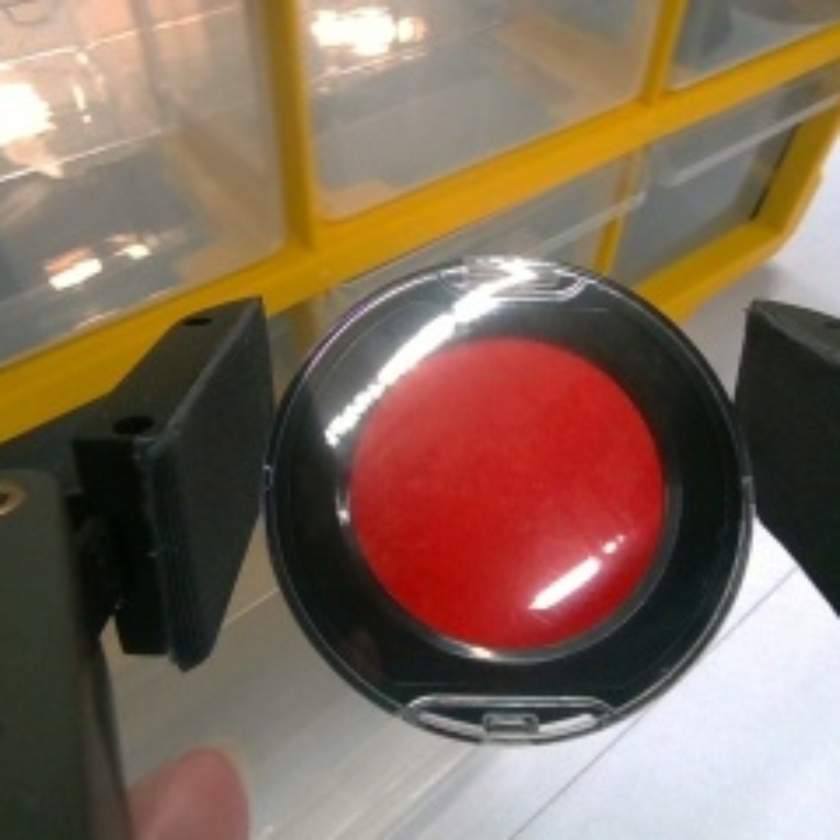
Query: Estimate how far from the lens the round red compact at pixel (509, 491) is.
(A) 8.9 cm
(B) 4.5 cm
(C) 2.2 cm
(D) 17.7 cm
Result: A
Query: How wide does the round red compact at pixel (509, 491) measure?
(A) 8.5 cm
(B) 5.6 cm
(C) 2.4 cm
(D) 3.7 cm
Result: B
